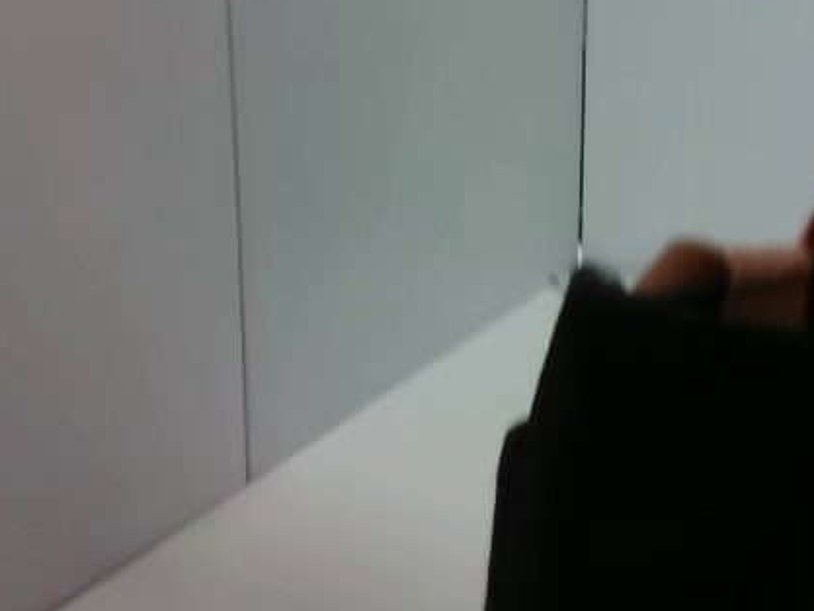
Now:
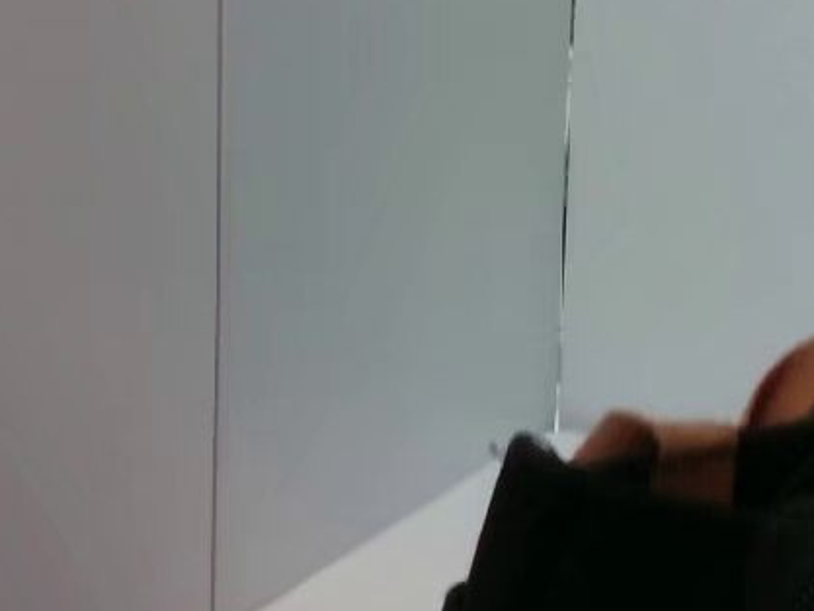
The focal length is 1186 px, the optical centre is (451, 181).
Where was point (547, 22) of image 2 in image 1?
out of view
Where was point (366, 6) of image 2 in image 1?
out of view
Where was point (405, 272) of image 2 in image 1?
[424, 116]
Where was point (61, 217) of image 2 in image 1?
[67, 64]
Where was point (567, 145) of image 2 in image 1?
out of view
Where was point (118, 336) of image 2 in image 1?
[135, 187]
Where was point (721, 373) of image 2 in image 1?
[746, 210]
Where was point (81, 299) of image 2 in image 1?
[94, 150]
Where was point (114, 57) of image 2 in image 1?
out of view
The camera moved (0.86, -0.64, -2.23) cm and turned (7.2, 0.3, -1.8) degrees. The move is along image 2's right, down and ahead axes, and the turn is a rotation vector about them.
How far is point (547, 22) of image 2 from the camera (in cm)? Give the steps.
In image 1: out of view, so can't triangulate
Depth by eye ≈ 86.1 cm
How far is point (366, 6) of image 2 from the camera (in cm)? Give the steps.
In image 1: out of view, so can't triangulate
Depth by eye ≈ 66.2 cm
